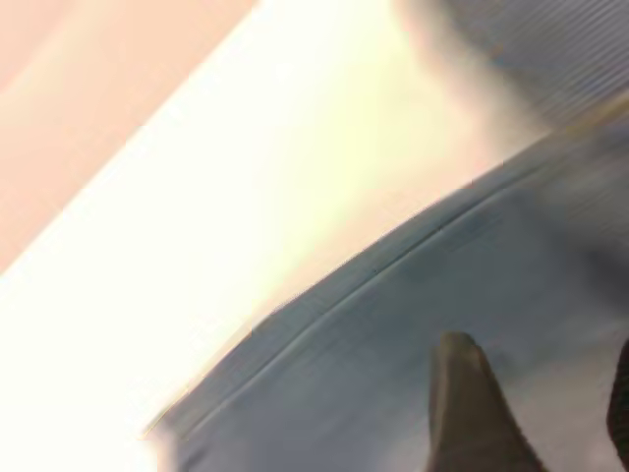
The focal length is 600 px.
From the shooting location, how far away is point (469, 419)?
0.298 feet

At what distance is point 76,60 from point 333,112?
0.170 meters

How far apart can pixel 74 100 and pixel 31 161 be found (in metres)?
0.044

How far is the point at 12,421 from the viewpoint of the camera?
0.996ft

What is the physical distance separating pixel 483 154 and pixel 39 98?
0.860ft

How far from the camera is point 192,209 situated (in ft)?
0.993

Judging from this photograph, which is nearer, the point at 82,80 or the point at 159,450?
the point at 159,450

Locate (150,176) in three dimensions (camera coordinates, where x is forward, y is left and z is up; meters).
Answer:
(0.319, 0.090, 0.035)

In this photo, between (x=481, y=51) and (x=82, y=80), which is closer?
(x=481, y=51)

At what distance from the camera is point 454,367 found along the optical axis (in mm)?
107

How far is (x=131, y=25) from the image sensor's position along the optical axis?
0.353 m

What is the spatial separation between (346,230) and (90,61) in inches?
7.80

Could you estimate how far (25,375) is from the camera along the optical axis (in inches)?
12.16

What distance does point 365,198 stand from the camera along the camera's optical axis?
0.883 ft

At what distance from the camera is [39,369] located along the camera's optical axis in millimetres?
307

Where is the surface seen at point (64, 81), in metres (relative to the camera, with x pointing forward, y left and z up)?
(0.358, 0.151, 0.096)

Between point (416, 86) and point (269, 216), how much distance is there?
0.091 metres

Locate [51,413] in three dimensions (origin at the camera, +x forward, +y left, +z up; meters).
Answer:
(0.296, 0.131, -0.083)

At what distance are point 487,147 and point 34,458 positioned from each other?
0.840 feet

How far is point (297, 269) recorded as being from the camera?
271mm
